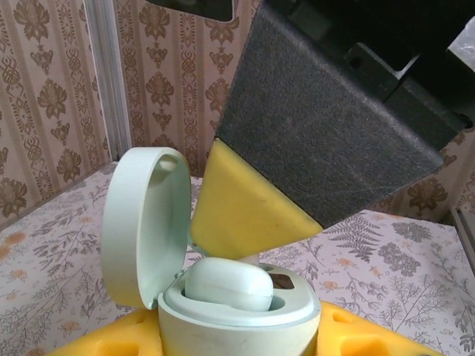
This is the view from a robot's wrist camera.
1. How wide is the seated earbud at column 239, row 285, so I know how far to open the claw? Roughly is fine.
roughly 1 centimeter
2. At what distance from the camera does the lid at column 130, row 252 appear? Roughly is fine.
It's roughly 6 centimeters from the lens.
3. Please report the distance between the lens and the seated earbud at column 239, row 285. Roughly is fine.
Roughly 7 centimeters from the viewpoint.
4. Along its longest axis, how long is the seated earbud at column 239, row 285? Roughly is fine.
Maybe 2 centimeters.
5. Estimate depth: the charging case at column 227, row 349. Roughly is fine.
The depth is 7 centimeters.
